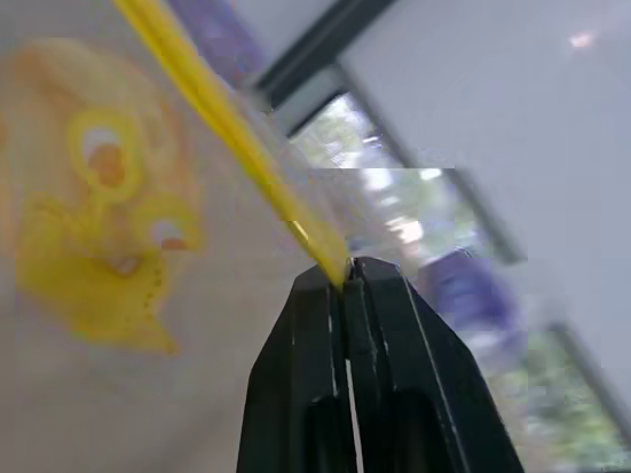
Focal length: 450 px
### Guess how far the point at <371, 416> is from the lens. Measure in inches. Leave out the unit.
2.5

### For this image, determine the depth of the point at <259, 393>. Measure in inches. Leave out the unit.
2.5

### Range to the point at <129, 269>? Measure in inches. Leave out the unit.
6.6

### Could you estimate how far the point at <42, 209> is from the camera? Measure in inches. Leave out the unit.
6.0

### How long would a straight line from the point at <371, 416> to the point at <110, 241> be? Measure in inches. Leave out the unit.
5.3

